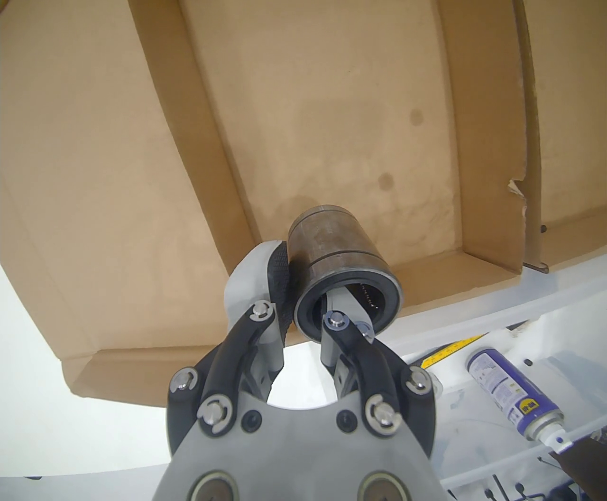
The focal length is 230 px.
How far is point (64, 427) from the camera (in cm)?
29.6
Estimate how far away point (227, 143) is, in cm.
19.6
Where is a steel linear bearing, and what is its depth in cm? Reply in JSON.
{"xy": [332, 251], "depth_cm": 11.5}
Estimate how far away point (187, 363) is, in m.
0.187
